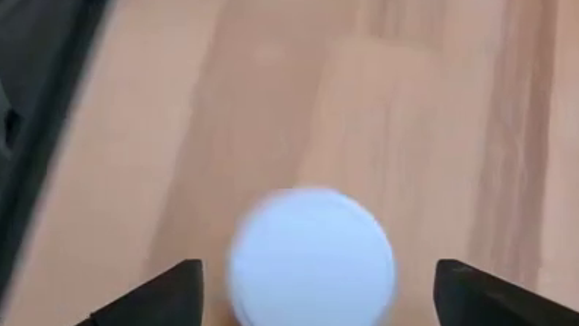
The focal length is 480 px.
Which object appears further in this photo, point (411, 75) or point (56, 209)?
point (411, 75)

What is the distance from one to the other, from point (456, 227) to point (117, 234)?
0.423ft

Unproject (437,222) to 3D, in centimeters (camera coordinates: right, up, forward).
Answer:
(5.7, -2.3, 18.2)

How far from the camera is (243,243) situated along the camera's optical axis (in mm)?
105

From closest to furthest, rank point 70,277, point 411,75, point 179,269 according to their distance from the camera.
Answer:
point 179,269, point 70,277, point 411,75

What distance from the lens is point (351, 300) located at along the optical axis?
0.101m

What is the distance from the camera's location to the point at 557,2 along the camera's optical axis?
216 mm

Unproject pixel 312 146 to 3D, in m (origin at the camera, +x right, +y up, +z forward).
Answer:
(0.009, 0.006, 0.190)

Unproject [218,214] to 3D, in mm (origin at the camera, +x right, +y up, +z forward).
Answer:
(-27, -20, 180)

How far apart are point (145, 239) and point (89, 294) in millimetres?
28

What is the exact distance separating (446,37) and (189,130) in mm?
116

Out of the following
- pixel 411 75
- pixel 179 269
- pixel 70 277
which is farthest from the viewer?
pixel 411 75

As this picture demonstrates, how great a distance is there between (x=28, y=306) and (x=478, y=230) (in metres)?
0.171

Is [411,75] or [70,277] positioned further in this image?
[411,75]

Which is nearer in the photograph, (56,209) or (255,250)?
(255,250)

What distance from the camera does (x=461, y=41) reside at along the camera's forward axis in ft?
0.682

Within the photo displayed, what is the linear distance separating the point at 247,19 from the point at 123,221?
0.325ft

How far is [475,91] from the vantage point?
0.201 metres

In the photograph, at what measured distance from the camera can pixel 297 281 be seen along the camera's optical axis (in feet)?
0.334

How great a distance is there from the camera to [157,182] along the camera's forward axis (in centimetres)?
18.2

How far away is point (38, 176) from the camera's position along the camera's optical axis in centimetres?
18.1

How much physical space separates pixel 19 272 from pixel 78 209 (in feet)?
0.102

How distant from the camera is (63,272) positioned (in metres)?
0.170
